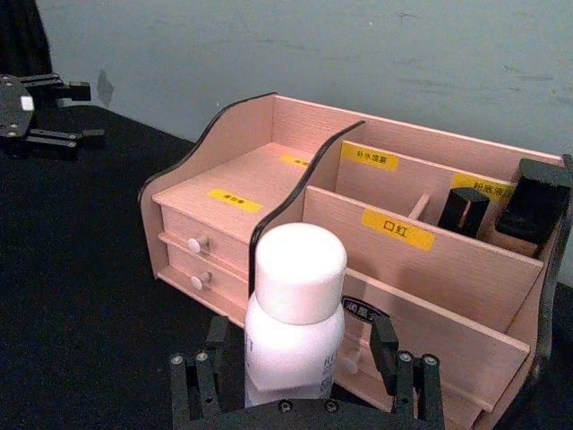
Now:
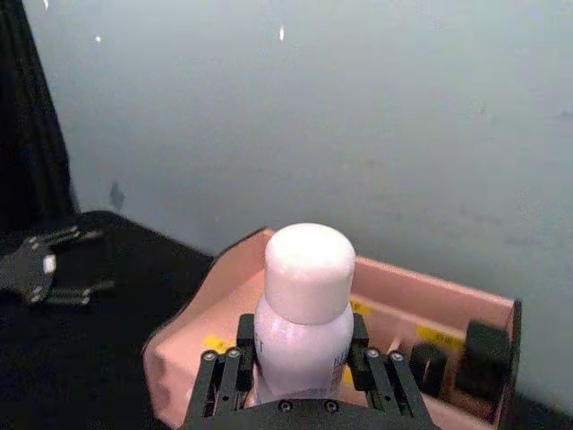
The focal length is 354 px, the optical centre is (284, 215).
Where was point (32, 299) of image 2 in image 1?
[8, 134]
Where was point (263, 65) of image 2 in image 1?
out of view
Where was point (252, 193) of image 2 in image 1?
[260, 69]
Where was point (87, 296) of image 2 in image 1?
[73, 141]
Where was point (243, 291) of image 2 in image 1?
[250, 157]
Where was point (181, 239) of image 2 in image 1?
[176, 133]
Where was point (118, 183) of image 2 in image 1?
[106, 71]
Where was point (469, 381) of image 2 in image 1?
[517, 217]
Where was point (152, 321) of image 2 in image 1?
hidden
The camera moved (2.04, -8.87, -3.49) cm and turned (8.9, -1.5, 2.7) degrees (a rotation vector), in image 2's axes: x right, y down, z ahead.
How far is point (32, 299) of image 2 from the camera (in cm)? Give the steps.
In image 1: (8, 134)
Lens distortion: small
With the camera's turn undone = (8, 134) rotated by (-8.9, 1.5, -2.7) degrees = (26, 204)
Shift in y = 204 − 299 = -95 px
Pixels from centre = 204 − 215 = -11 px
Depth = (focal length × move down − pixels from centre × move ahead) / shift = (354 × (-8.87) − (-11) × (-3.49)) / (-95) = (-3139.98 − 38.39) / (-95) = -3178.37 / (-95) = 33.5 cm
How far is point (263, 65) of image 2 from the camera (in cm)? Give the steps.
In image 1: out of view, so can't triangulate
Depth ≈ 45.7 cm
